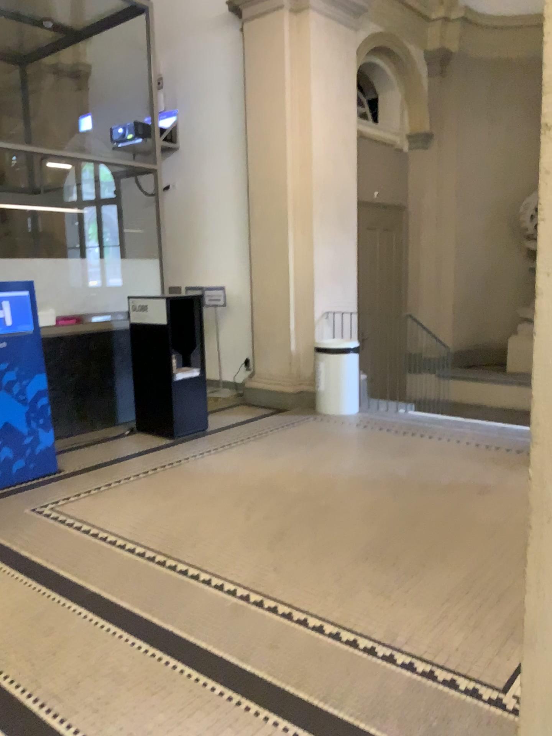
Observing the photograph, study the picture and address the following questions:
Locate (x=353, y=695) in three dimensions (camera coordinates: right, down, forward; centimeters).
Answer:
(26, 111, 208)

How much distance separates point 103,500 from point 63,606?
1269 millimetres

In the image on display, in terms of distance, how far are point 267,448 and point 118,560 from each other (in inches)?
79.4

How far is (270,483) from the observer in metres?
4.19

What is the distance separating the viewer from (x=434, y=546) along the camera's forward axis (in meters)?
3.18

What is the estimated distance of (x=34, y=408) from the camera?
4.38 metres

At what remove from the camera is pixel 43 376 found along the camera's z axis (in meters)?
4.77

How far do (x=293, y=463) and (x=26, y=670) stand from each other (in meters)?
2.58

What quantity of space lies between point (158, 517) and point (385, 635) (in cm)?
168

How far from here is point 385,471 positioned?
14.4ft

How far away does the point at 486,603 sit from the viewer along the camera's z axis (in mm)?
2623

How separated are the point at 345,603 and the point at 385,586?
9.3 inches

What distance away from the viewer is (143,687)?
2.16m

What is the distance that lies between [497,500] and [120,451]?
2884 millimetres

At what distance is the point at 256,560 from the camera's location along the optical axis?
122 inches

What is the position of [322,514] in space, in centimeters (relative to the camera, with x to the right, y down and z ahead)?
(27, 88, 364)

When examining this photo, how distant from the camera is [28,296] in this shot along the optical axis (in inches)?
175

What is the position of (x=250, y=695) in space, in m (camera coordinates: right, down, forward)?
(-0.09, 1.12, 2.09)
